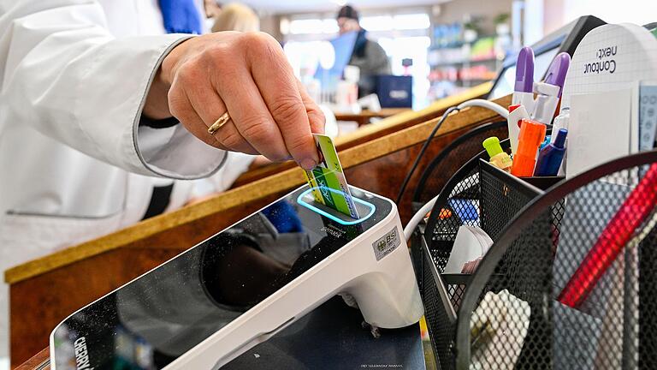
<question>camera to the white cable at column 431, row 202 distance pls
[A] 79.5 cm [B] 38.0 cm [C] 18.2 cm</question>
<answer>A</answer>
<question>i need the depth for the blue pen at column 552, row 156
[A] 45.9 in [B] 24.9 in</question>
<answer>B</answer>
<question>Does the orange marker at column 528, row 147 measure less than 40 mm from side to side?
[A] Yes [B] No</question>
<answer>A</answer>
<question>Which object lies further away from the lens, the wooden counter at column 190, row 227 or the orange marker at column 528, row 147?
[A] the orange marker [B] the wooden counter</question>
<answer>B</answer>
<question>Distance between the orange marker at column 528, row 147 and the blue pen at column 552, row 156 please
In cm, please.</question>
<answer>2.5 cm</answer>
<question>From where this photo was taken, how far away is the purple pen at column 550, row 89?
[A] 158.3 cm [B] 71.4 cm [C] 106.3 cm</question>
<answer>B</answer>
